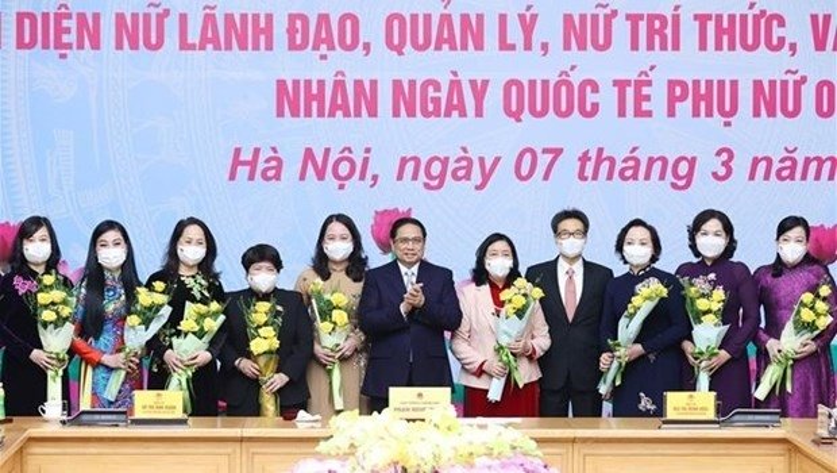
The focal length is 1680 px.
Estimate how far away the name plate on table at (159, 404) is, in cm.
587.9
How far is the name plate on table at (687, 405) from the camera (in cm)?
592.2
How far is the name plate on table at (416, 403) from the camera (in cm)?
554.7
